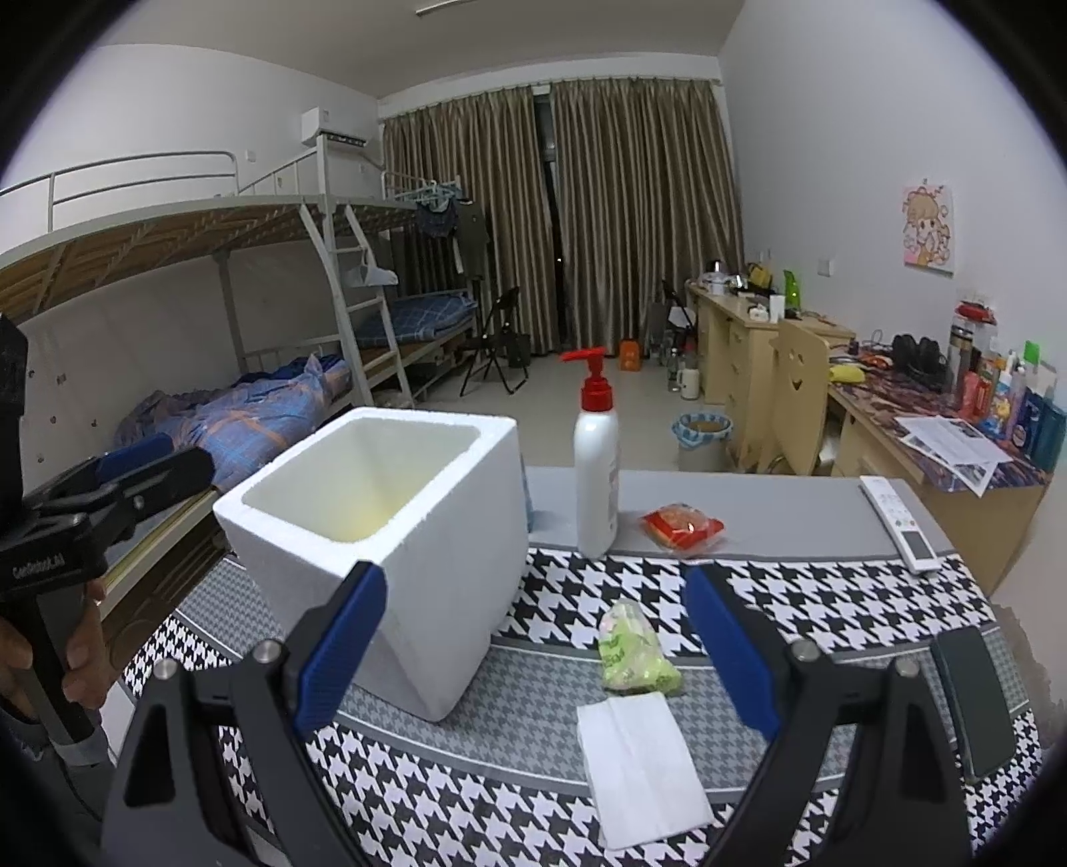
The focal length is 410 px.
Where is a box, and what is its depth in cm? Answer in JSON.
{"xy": [453, 546], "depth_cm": 23.8}
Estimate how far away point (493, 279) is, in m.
3.651
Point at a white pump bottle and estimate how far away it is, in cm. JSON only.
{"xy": [596, 493], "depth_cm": 35.9}
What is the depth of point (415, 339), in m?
2.993
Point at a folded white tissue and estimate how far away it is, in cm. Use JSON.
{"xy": [639, 766], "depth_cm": 19.4}
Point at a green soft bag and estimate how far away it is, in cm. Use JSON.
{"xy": [634, 651], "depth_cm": 25.8}
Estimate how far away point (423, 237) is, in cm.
354.8
